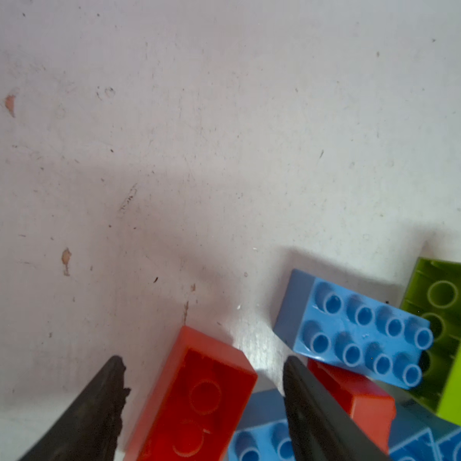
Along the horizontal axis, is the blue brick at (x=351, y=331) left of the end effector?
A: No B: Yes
A: No

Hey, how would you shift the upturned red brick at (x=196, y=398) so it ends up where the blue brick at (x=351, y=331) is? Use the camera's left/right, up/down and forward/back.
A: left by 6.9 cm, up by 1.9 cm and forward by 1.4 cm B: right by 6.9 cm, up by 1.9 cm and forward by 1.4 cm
B: right by 6.9 cm, up by 1.9 cm and forward by 1.4 cm

